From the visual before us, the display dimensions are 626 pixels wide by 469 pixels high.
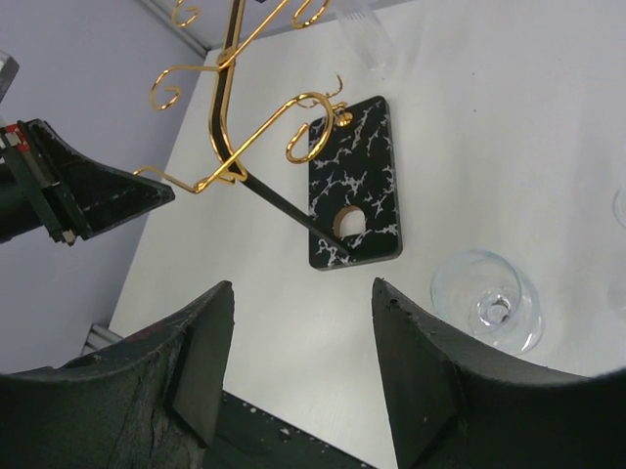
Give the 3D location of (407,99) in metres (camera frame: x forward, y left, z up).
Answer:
(0.588, -0.146, 0.214)

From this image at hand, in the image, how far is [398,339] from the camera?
0.350 feet

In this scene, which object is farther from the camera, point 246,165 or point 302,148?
point 246,165

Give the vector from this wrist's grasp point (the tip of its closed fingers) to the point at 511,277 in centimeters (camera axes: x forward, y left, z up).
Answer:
(27.4, -22.4, -2.4)

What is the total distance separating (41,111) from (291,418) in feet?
2.387

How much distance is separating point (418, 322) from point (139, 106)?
0.955m

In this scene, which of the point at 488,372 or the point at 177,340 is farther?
the point at 177,340

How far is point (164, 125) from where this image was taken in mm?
944

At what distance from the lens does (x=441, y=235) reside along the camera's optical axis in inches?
19.50

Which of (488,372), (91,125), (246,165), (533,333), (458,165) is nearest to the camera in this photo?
(488,372)

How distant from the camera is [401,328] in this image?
0.103 m

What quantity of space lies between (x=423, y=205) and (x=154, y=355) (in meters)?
0.485

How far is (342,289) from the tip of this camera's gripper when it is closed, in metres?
0.406

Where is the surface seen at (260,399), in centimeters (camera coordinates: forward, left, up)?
(56.6, 7.8, -24.0)

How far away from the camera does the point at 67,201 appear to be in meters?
0.304

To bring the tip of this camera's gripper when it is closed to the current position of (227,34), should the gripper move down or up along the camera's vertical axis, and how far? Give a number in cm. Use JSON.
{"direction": "up", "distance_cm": 23.8}

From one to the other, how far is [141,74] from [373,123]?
60.5 cm

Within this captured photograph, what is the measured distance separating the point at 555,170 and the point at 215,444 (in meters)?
0.599

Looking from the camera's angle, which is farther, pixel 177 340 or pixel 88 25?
pixel 88 25

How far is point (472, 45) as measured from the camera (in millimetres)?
555

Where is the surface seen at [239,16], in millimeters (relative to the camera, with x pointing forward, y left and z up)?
(417, 81, 244)

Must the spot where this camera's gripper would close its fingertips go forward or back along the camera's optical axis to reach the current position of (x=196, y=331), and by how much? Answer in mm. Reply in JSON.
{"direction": "back", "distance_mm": 53}

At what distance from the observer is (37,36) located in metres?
0.712

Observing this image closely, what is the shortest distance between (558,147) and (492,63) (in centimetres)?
16.2

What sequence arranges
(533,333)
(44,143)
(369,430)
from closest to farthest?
(44,143) → (533,333) → (369,430)

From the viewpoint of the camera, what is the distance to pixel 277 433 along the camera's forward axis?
0.532 metres

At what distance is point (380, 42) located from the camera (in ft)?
2.135
